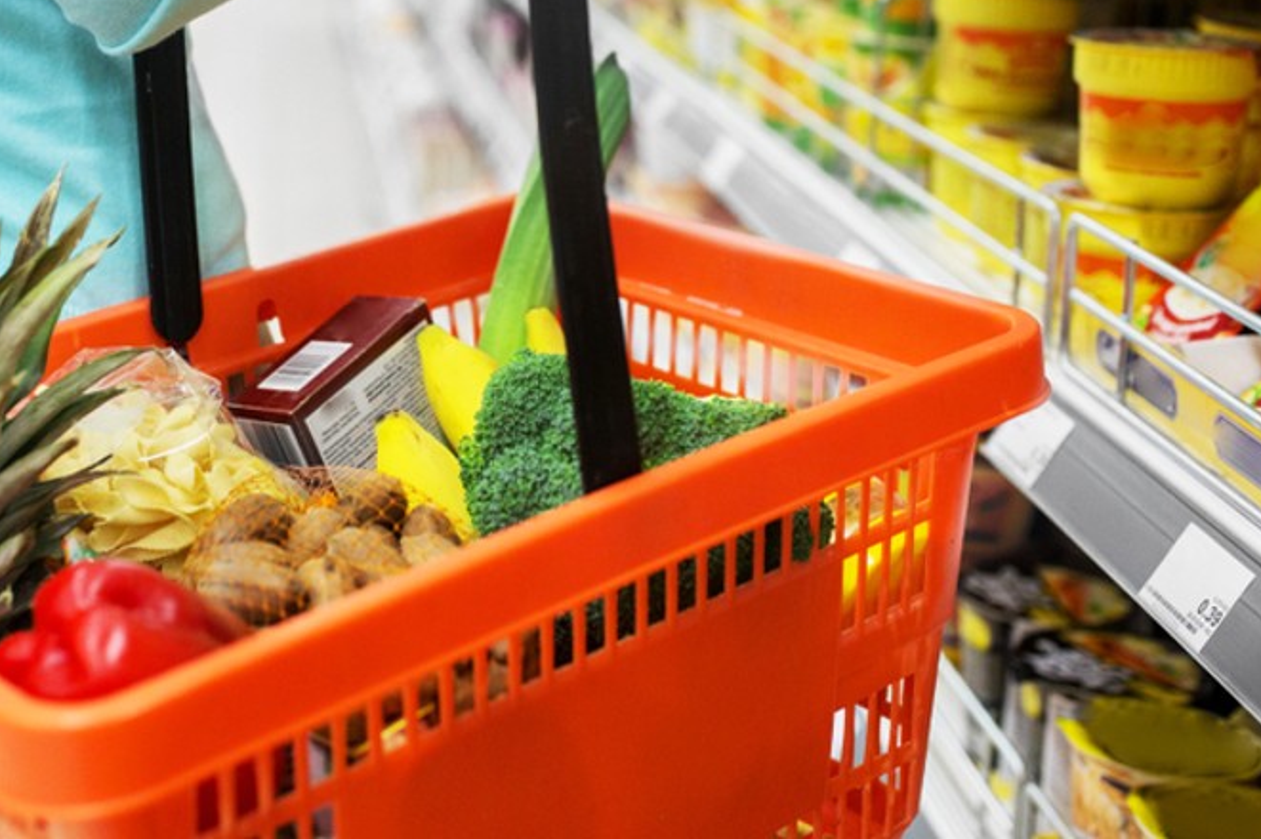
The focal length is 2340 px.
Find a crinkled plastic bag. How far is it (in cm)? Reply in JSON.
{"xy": [157, 462], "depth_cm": 93.6}
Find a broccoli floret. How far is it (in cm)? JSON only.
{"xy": [548, 437], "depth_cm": 91.6}
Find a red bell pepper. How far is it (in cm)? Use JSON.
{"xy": [111, 632], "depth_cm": 74.9}
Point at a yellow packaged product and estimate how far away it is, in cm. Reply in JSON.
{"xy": [1256, 256], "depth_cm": 115.4}
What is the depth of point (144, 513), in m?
0.932
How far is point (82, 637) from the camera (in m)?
0.752
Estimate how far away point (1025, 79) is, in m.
1.491
